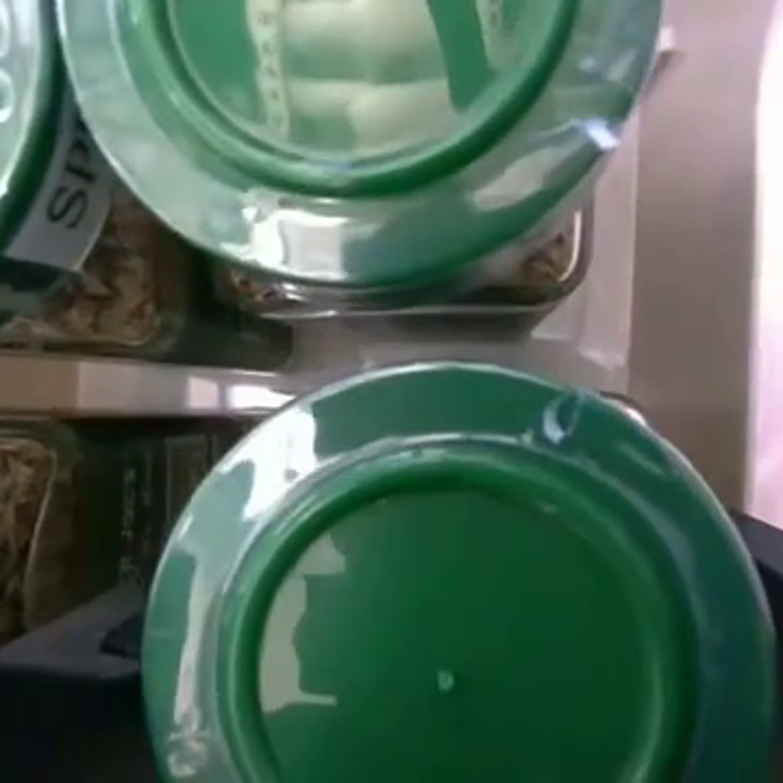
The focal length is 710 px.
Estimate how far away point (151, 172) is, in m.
0.06
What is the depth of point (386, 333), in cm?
15.0
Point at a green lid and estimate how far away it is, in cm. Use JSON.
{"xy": [353, 138], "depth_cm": 5.8}
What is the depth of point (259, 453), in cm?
6.1
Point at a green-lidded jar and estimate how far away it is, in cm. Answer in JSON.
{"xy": [460, 607], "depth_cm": 5.6}
